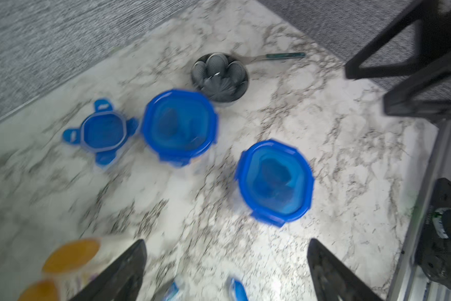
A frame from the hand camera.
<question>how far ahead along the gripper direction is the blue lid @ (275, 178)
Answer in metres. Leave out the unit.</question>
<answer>0.090</answer>
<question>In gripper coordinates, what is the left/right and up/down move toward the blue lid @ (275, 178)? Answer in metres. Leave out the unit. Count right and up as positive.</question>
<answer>+0.056, -0.021</answer>
